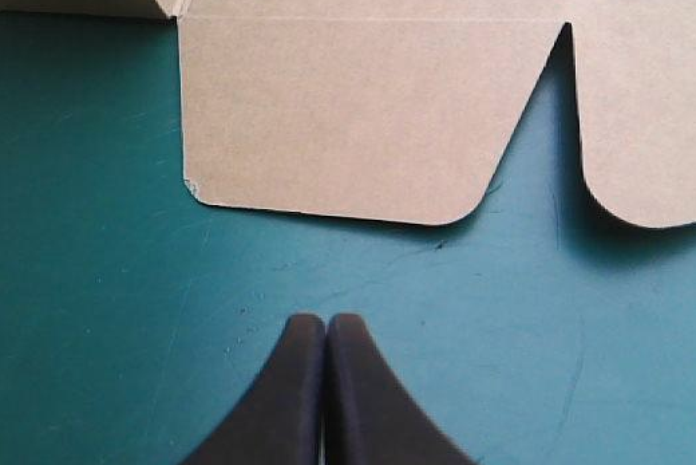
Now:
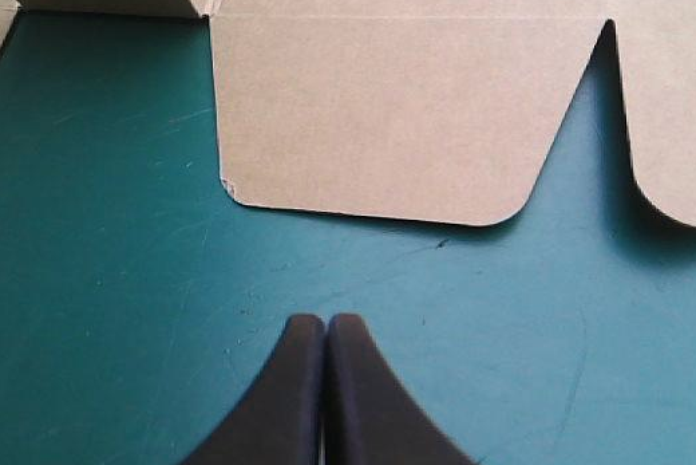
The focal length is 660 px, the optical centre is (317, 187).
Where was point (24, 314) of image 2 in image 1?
[23, 311]
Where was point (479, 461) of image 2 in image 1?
[479, 461]
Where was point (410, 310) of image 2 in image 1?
[408, 311]
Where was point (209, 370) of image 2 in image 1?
[207, 369]
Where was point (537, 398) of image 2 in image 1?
[534, 400]
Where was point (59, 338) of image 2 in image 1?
[57, 336]
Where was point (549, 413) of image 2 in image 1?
[546, 415]
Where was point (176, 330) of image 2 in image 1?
[174, 329]
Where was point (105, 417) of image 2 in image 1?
[102, 415]
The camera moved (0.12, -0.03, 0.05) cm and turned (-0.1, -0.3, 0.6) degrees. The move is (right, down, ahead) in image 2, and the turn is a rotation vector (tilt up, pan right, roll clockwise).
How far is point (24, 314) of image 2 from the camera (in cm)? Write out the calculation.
Same point in image 1: (23, 311)
Lens distortion: small
Without the rotation = (23, 311) rotated by (0.1, 0.3, -0.6) degrees = (29, 313)
Disparity in x = 29 - 24 = 5 px, too small to triangulate
Estimated depth ≈ 25.9 cm
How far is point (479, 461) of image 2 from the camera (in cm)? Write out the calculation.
Same point in image 1: (479, 461)
Lens distortion: small
Without the rotation = (479, 461) rotated by (0.1, 0.3, -0.6) degrees = (485, 458)
Disparity in x = 485 - 479 = 6 px, too small to triangulate
Estimated depth ≈ 21.4 cm
